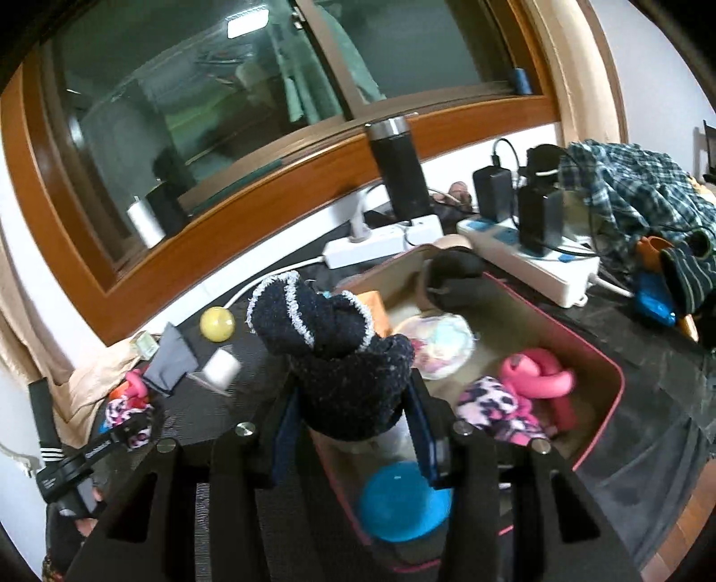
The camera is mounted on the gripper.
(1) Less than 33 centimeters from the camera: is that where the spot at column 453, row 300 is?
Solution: yes
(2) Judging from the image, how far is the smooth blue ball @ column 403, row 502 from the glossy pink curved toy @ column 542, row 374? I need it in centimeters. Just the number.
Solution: 13.2
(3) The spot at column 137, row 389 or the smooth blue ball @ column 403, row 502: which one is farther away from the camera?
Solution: spot at column 137, row 389
